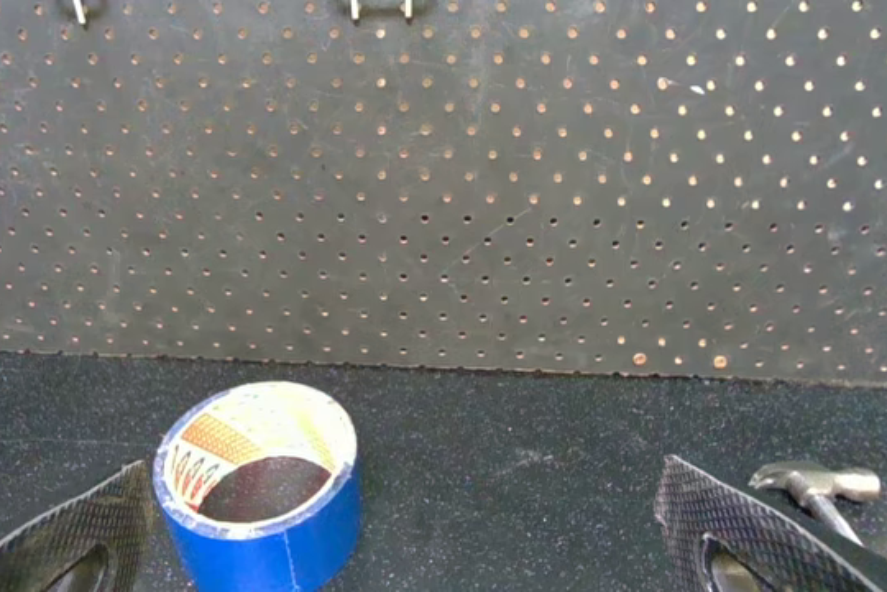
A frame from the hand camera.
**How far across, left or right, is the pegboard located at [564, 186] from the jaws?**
88 millimetres to the right

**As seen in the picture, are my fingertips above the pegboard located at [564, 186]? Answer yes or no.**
no

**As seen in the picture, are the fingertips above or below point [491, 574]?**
above

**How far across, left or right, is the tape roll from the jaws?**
56 millimetres to the left

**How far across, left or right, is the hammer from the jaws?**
200 millimetres to the right

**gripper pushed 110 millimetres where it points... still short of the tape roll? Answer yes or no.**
no

